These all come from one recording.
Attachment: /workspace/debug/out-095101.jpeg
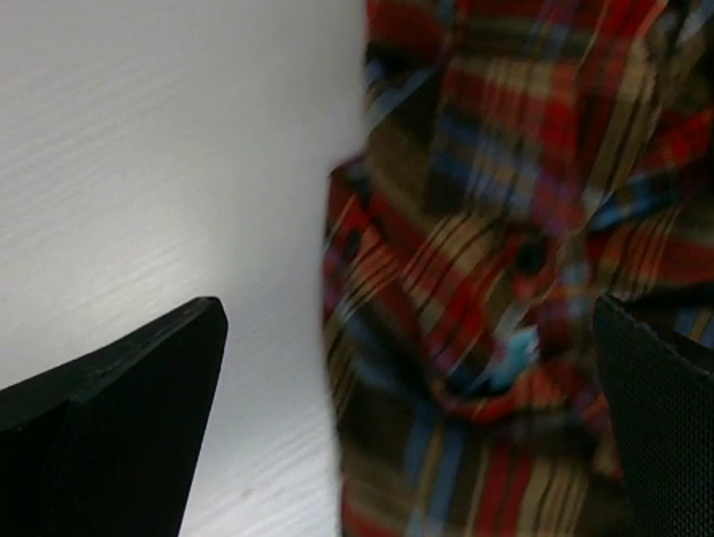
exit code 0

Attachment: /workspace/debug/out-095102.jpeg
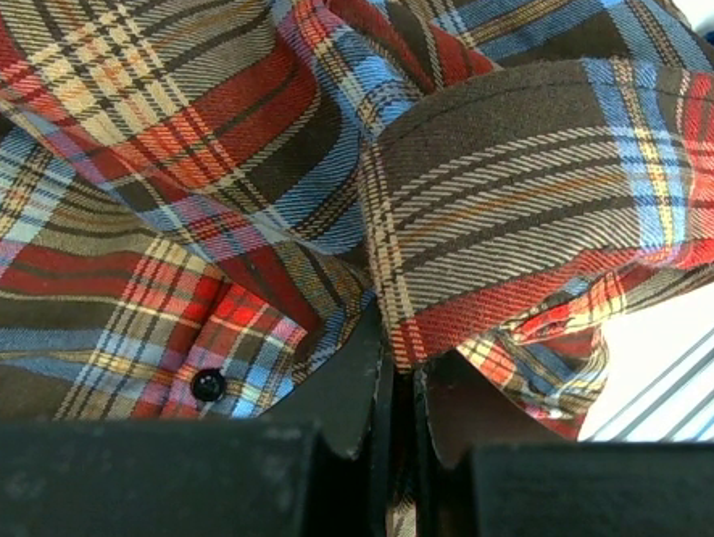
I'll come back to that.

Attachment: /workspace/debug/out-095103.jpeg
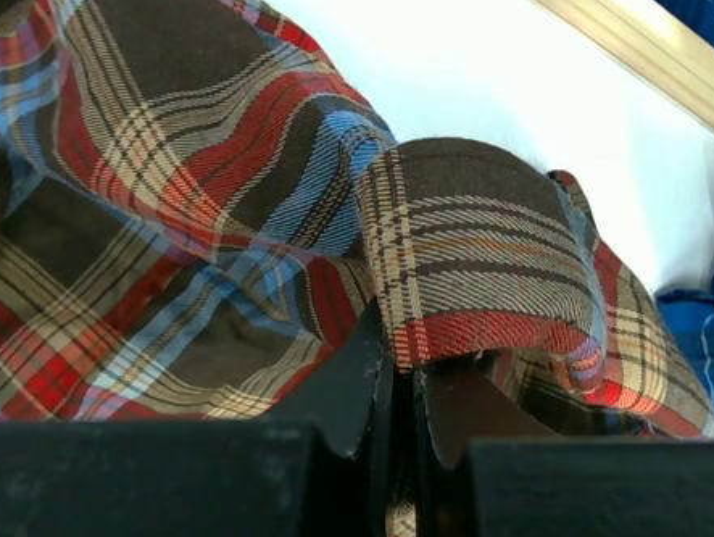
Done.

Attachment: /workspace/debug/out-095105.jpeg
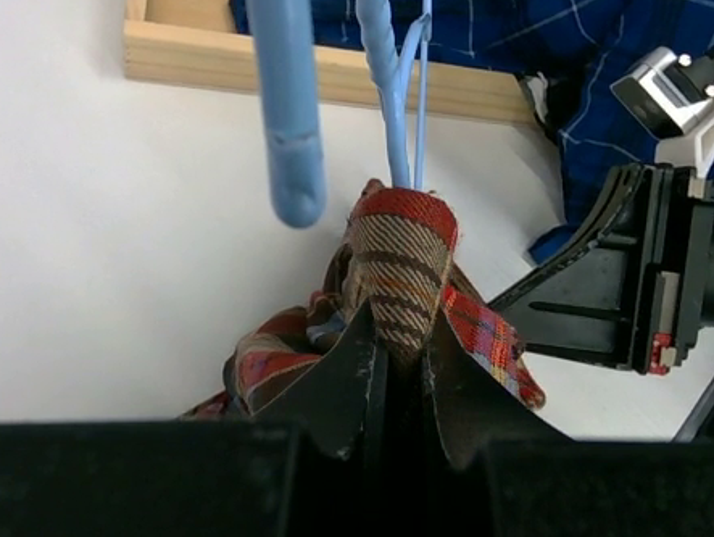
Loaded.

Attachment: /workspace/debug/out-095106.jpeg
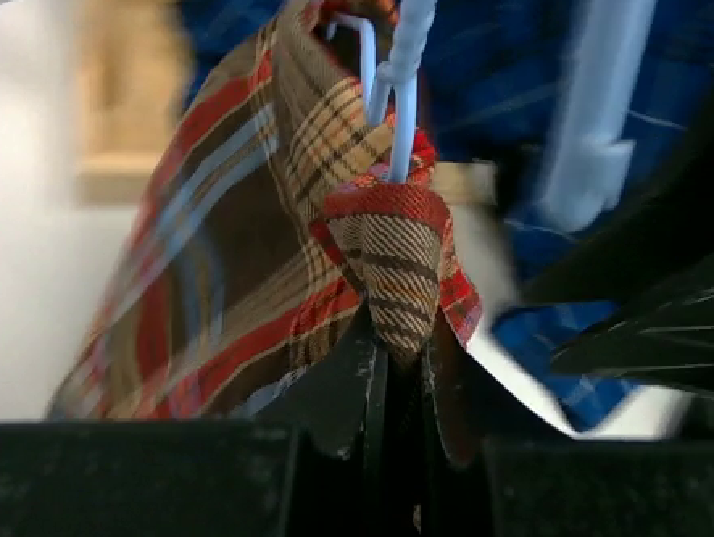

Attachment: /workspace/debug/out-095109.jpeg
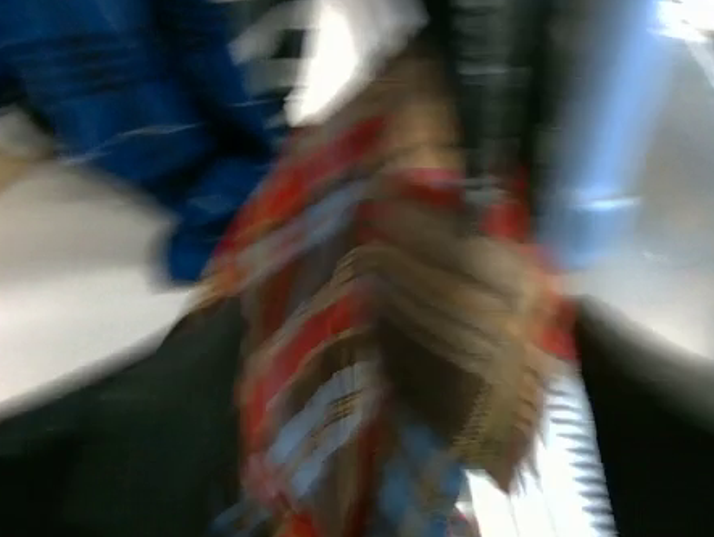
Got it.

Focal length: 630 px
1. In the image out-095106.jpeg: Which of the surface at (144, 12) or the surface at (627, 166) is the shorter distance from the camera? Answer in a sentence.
Looking at the surface at (144, 12) and the surface at (627, 166), the camera sits closer to the surface at (627, 166).
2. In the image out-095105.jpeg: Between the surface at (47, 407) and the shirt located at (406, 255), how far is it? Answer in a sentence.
Going straight from the shirt located at (406, 255) to the surface at (47, 407) covers 0.352 meters.
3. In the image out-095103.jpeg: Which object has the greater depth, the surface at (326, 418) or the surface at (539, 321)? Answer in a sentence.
Out of the surface at (326, 418) and the surface at (539, 321), the one further from the camera is the surface at (539, 321).
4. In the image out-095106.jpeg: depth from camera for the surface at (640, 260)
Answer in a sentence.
From the look of it, the surface at (640, 260) is 0.253 meters from the camera.
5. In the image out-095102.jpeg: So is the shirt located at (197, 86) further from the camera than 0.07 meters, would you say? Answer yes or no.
Yes
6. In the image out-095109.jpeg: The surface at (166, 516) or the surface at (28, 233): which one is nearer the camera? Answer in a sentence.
Comparing the surface at (166, 516) and the surface at (28, 233), the smaller distance from the camera belongs to the surface at (166, 516).
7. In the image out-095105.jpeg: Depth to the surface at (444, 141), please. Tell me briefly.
The depth of the surface at (444, 141) is 0.562 meters.
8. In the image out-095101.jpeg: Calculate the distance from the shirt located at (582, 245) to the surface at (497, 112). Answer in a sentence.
distance from the shirt located at (582, 245) to the surface at (497, 112) is roughly 0.081 meters
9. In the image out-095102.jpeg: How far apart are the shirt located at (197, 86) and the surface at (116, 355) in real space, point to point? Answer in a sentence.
The vector from the shirt located at (197, 86) to the surface at (116, 355) has a length of 0.135 meters.
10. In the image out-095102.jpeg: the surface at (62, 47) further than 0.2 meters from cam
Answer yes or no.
No
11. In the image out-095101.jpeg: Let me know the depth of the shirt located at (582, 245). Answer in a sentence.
Measured from the camera, the shirt located at (582, 245) is 0.259 meters away.
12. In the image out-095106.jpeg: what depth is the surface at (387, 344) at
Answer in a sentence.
Seen from the camera, the surface at (387, 344) lies at a depth of 0.111 meters.
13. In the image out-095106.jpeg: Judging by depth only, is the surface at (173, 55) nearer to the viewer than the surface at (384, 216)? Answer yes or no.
No
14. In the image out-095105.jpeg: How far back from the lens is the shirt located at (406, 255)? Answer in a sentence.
Looking through the camera, the shirt located at (406, 255) is about 0.116 meters away.
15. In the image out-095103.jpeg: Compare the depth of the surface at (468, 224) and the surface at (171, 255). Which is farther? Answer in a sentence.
Depth comparison of the surface at (468, 224) and the surface at (171, 255): the farther is the surface at (171, 255).
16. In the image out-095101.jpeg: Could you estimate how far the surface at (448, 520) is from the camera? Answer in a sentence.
From the look of it, the surface at (448, 520) is 0.248 meters from the camera.
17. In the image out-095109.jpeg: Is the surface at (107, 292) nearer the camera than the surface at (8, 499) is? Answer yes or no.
No
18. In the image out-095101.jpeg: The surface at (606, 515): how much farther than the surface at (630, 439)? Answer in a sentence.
Along the optical axis, the surface at (606, 515) lies beyond the surface at (630, 439) by 0.125 meters.
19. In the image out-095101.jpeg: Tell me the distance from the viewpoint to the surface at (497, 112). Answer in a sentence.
The distance from the camera to the surface at (497, 112) is 0.211 meters.
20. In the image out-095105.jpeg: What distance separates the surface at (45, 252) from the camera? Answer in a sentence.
Relative to the camera, the surface at (45, 252) sits at a depth of 0.431 meters.
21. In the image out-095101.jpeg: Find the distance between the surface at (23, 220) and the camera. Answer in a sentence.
The camera sees the surface at (23, 220) at a depth of 0.271 meters.
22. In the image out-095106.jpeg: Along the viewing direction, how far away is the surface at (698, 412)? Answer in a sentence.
From the look of it, the surface at (698, 412) is 0.591 meters from the camera.
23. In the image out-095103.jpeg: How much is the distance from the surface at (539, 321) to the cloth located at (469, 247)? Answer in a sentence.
As the crow flies, the surface at (539, 321) to the cloth located at (469, 247) is 0.018 meters.
